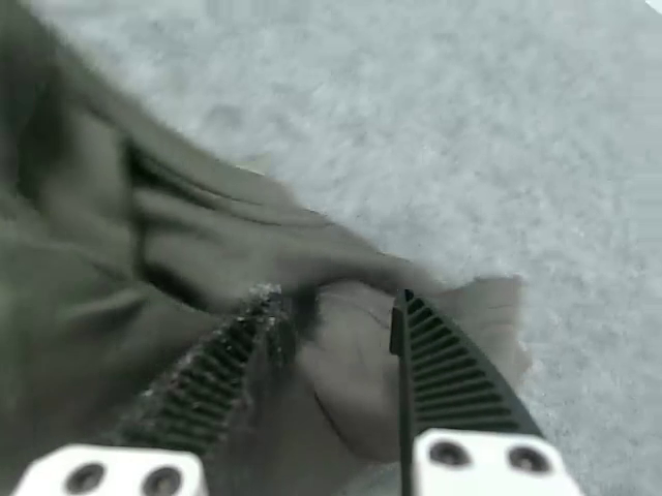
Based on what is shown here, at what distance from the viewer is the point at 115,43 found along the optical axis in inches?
6.67

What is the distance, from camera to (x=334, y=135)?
0.196 meters

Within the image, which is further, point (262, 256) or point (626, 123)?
point (626, 123)

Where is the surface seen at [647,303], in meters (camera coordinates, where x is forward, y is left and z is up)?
(0.251, -0.172, -0.034)

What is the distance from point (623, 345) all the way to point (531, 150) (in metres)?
0.108

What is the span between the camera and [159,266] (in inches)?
5.28

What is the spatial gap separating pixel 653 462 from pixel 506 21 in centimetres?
24.6

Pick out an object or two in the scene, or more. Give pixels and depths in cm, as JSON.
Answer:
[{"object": "olive shirt", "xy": [155, 257], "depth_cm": 13.5}]

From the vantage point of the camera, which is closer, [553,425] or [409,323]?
[409,323]

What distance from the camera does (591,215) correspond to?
9.96 inches

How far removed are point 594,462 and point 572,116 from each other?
0.185 m

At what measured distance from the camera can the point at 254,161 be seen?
0.176 meters

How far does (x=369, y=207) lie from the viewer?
192mm

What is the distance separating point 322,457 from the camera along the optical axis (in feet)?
0.457

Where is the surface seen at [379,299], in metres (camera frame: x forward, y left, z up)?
(0.165, -0.019, -0.021)

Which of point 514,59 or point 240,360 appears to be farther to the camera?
point 514,59

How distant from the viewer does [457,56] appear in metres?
0.249

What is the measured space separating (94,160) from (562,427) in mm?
208
